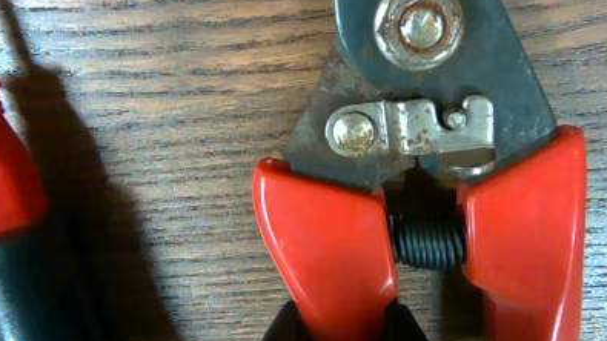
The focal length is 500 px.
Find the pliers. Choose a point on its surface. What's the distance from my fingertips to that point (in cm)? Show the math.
Where the fingertips would meet: at (344, 325), depth ≈ 9.5 cm
Pliers: at (420, 91), depth ≈ 7.3 cm
Forward = object depth - fingertip depth = 7.3 - 9.5 = -2.2 cm
Right of the fingertips ≈ 1.1 cm
Down from the fingertips ≈ -4.2 cm
Total distance = √(forward² + right² + down²) = √((-2.2)² + 1.1² + (-4.2)²) = 4.9 cm
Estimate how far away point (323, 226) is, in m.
0.076
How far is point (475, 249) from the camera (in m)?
0.077
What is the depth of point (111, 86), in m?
0.084
